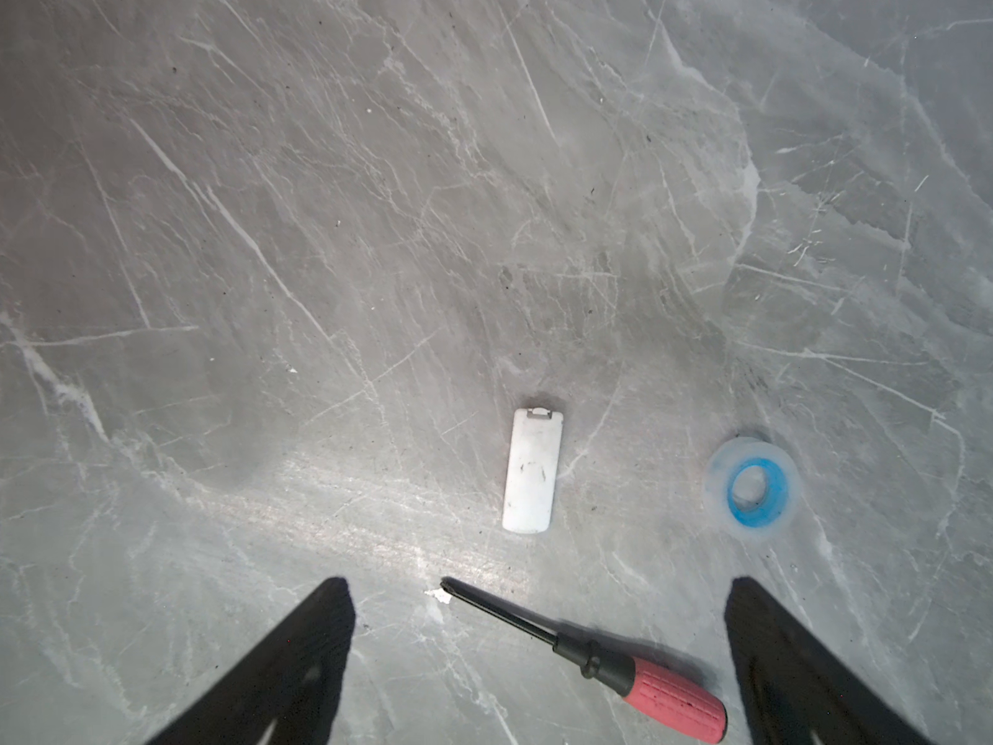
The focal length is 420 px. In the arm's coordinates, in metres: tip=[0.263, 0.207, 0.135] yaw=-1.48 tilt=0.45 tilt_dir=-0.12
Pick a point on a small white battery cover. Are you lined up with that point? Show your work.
Small white battery cover: at (537, 430)
Spot straight below the gripper: (518, 461)
Gap right in the picture ~ 0.009 m
Gap up in the picture ~ 0.014 m
Picture right, in the arm's axes = (cos(yaw), sin(yaw)) = (cos(-1.48), sin(-1.48)) = (0.091, -0.996)
Picture up, in the arm's axes = (-sin(yaw), cos(yaw)) = (0.996, 0.091)
Move = gap right * picture right + gap up * picture up = 0.009 * (0.091, -0.996) + 0.014 * (0.996, 0.091) = (0.015, -0.008) m
New position = tip + move = (0.263, 0.207) + (0.015, -0.008) = (0.278, 0.199) m
Length of the move = sqrt(0.015**2 + (-0.008)**2) = 0.017 m
Lined up (within 0.02 m)? 0.017 < 0.02, so yes
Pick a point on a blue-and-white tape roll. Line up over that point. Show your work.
Blue-and-white tape roll: at (752, 477)
Spot straight below the gripper: (518, 461)
Gap right in the picture ~ 0.125 m
Gap up in the picture ~ -0.012 m
Picture right, in the arm's axes = (cos(yaw), sin(yaw)) = (cos(-1.48), sin(-1.48)) = (0.091, -0.996)
Picture up, in the arm's axes = (-sin(yaw), cos(yaw)) = (0.996, 0.091)
Move = gap right * picture right + gap up * picture up = 0.125 * (0.091, -0.996) + (-0.012) * (0.996, 0.091) = (-0.001, -0.126) m
New position = tip + move = (0.263, 0.207) + (-0.001, -0.126) = (0.262, 0.081) m
Length of the move = sqrt((-0.001)**2 + (-0.126)**2) = 0.126 m
Lined up already (within 0.02 m)? 0.126 >= 0.02, so no
